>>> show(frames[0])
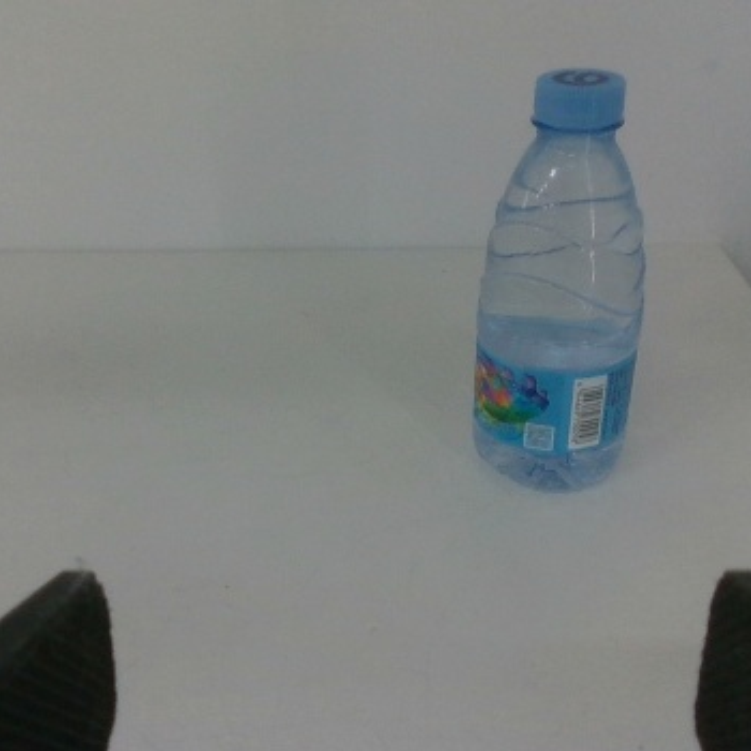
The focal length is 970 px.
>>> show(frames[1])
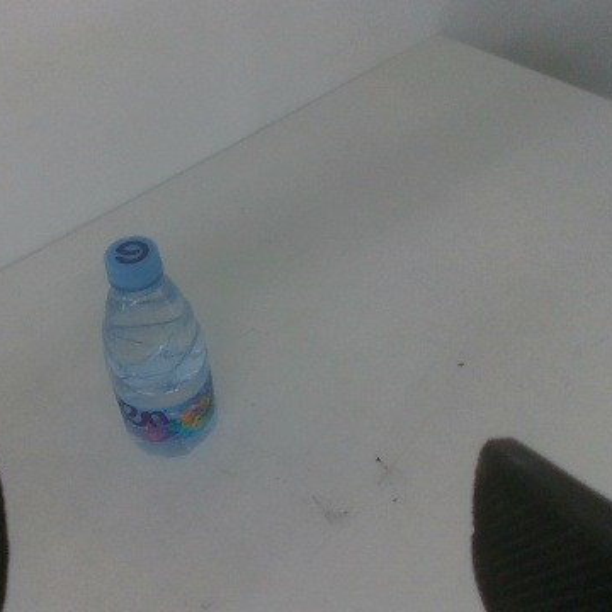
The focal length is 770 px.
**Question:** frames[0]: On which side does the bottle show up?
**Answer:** right

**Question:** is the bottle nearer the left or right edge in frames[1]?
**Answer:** left

